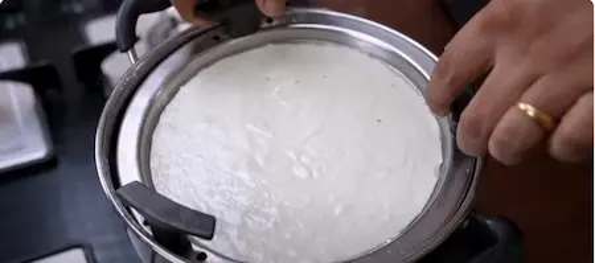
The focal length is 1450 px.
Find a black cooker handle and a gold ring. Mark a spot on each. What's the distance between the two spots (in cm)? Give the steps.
Black cooker handle: at (167, 212), depth ≈ 77.9 cm
Gold ring: at (537, 116), depth ≈ 74.8 cm
Difference across the image ≈ 20.0 cm
Depth difference = 77.9 − 74.8 = 3.1 cm
Straight-line distance = √(difference across the image² + depth difference²) = √(20.0² + 3.1²) = 20.2 cm
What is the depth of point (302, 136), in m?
0.86
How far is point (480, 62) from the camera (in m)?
0.79
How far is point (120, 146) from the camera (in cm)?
84.7
